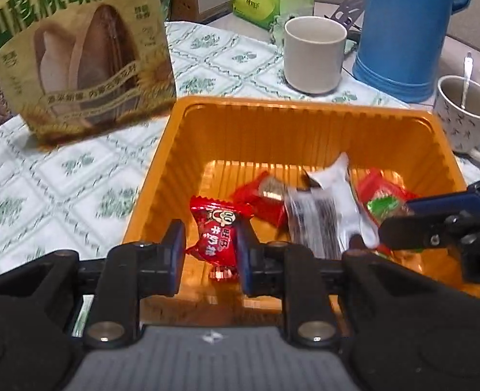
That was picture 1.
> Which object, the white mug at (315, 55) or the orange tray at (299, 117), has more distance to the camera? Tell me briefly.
the white mug
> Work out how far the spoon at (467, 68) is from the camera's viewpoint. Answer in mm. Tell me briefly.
Estimated at 379 mm.
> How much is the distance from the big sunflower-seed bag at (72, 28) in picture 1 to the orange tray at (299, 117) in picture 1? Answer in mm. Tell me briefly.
Around 244 mm, point to point.
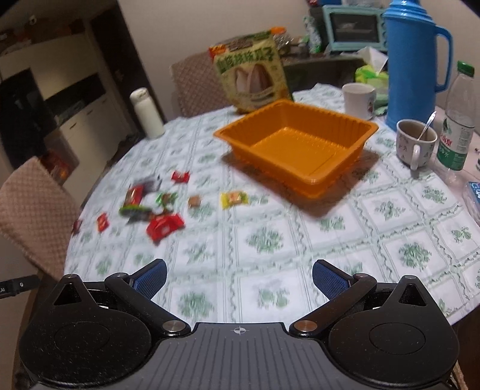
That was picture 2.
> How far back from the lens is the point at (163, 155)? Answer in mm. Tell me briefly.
Its depth is about 610 mm.
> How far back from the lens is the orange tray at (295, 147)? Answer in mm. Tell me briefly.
About 464 mm.
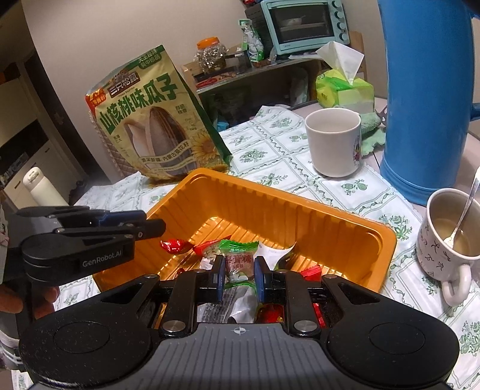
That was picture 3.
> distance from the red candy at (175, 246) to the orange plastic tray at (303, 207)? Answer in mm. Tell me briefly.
About 158 mm apart.
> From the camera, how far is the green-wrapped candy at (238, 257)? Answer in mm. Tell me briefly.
Around 136 mm.
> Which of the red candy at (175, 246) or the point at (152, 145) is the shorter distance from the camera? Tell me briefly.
The red candy at (175, 246) is the nearer one.
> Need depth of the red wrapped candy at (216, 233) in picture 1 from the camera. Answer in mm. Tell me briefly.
Approximately 154 mm.
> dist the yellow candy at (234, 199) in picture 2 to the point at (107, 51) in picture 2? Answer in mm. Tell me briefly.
They're about 3450 mm apart.
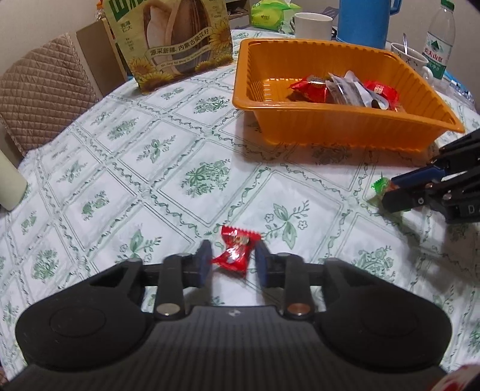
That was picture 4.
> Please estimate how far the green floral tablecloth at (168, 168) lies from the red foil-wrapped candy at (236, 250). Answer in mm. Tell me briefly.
About 130 mm.
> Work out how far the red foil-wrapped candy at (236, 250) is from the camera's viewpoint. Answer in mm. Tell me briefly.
150 mm or so.
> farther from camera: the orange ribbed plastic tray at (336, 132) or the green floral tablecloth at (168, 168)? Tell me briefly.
The farther one is the green floral tablecloth.
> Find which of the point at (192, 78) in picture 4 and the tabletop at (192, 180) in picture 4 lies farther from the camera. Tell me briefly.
That would be the point at (192, 78) in picture 4.
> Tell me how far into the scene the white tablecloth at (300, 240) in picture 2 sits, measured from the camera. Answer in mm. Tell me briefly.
The depth is 302 mm.
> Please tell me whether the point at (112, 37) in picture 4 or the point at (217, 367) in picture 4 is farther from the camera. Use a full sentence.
The point at (112, 37) in picture 4 is the more distant one.
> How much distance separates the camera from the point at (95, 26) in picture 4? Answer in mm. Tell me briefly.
Close to 560 mm.
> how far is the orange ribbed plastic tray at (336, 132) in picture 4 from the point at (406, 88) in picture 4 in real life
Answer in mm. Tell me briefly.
About 193 mm apart.
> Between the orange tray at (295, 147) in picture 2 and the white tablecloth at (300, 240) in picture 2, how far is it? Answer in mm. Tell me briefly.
That's roughly 242 mm.
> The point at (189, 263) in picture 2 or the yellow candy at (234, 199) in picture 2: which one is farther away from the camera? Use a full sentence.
The yellow candy at (234, 199) in picture 2 is the more distant one.
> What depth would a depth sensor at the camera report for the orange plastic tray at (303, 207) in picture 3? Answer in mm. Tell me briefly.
Estimated at 215 mm.
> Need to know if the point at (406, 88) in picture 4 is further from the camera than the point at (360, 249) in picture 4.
Yep
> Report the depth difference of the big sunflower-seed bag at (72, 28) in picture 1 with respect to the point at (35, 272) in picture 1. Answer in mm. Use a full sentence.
The big sunflower-seed bag at (72, 28) in picture 1 is farther by 212 mm.
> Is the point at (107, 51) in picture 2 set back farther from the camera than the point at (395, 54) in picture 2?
Yep
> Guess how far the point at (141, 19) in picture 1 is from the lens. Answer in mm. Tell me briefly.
Looks like 331 mm.
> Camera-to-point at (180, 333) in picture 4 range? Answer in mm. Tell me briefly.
50 mm.
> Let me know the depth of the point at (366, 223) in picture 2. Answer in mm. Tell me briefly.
Close to 288 mm.
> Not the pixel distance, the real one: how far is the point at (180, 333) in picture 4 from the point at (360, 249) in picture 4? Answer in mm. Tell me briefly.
Around 162 mm.
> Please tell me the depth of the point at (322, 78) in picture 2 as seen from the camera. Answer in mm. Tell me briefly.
Roughly 1322 mm from the viewpoint.
